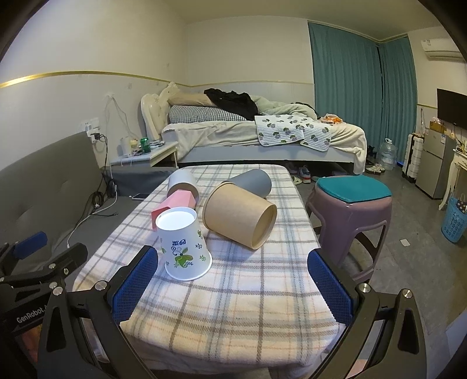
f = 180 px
To get the light grey cup at 255,180 sharp after focusing on the white printed cup at 187,257, would the focus have to move farther out? -> yes
Which of the light grey cup at 255,180 or the white printed cup at 187,257 would a wiper moving downward from the image's top border reach sooner? -> the light grey cup
